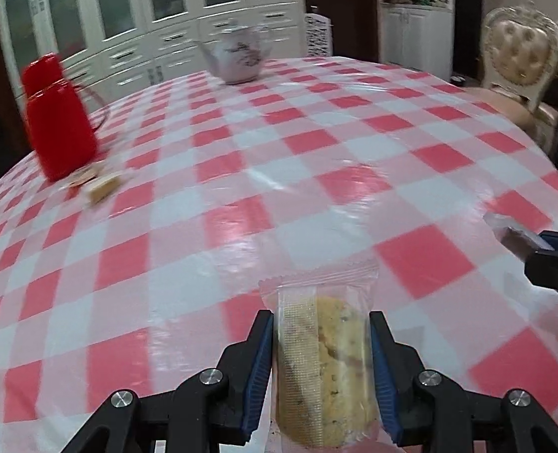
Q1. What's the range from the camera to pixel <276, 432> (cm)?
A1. The depth is 9 cm.

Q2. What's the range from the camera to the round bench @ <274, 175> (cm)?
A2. The depth is 31 cm.

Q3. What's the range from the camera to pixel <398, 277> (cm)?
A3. The depth is 19 cm.

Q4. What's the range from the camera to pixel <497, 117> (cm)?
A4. The depth is 37 cm.

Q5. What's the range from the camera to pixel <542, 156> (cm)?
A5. The depth is 27 cm.

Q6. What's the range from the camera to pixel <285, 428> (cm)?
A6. The depth is 9 cm.

